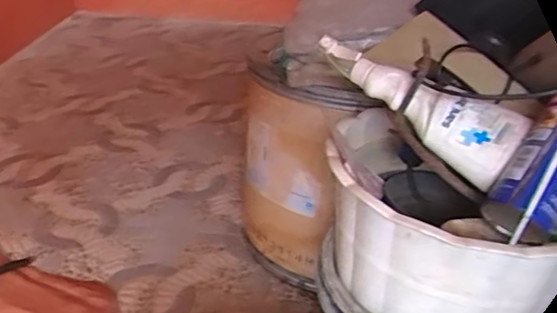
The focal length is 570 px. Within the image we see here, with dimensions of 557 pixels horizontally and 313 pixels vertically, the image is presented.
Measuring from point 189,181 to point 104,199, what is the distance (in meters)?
0.198

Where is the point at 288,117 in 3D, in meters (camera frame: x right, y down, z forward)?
(0.016, -0.063, 0.923)

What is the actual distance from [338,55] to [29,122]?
1.186 metres

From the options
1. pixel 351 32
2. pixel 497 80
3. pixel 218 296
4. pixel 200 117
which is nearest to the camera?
pixel 497 80

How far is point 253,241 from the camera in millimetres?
1083

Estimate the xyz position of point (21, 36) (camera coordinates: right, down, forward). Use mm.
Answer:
(-812, -378, 1787)

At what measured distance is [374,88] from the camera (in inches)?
25.85

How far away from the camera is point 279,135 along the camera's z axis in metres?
0.946

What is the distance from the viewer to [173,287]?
1025 mm

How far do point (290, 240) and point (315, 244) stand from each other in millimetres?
48

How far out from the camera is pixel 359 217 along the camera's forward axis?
23.43 inches

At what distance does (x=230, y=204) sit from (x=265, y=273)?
9.03 inches

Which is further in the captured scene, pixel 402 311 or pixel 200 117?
pixel 200 117

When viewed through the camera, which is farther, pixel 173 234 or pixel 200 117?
pixel 200 117

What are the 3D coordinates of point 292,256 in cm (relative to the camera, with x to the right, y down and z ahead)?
(2.5, 18.0, 102.1)

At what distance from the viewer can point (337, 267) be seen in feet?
2.256

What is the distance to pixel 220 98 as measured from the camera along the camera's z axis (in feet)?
5.657

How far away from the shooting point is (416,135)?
2.028ft

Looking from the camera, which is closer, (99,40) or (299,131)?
(299,131)

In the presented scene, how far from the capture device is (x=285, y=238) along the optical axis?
101.9cm

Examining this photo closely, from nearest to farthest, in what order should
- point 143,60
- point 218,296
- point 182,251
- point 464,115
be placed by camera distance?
point 464,115 < point 218,296 < point 182,251 < point 143,60

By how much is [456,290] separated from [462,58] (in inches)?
11.80

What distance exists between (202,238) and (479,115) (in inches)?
27.66
